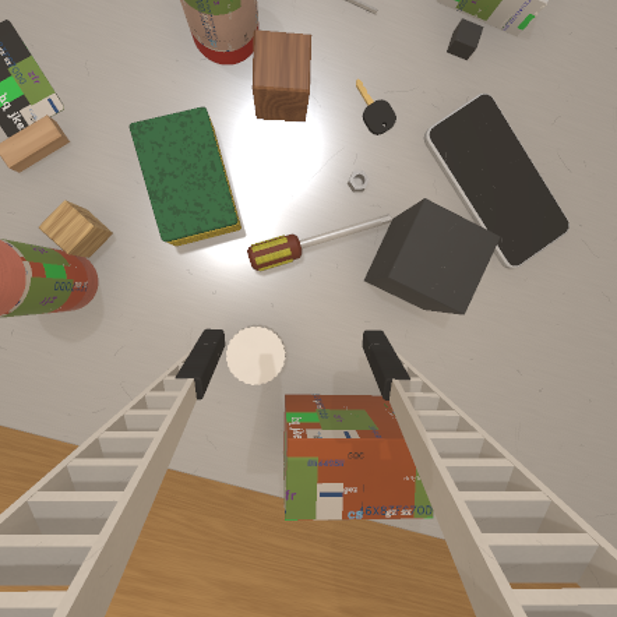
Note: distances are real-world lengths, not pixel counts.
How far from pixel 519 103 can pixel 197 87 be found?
0.300 metres

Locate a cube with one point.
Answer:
(76, 229)

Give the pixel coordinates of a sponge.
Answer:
[184, 176]

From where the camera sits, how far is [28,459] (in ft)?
1.437

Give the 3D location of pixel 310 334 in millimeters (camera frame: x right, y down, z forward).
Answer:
(0, 23, 281)

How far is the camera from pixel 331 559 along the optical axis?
44.8cm

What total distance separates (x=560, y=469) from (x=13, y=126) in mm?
591

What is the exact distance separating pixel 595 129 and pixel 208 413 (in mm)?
455

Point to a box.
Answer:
[348,461]

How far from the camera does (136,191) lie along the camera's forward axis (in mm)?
257

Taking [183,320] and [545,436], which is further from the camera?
[545,436]

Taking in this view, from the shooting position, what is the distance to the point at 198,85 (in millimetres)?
257

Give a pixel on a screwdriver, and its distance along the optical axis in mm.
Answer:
(292, 247), 252 mm

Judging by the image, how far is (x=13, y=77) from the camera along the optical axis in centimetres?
24.1

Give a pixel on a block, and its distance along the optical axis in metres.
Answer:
(432, 258), 0.222 metres

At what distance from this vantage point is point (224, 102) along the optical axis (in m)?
0.260

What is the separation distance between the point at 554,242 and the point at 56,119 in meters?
0.467

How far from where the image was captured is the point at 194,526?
0.423 m

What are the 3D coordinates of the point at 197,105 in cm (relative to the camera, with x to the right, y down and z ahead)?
(-10.0, -18.0, 25.8)

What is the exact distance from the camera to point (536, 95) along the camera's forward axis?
290 millimetres

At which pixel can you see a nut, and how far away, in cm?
(360, 176), 27.2 cm
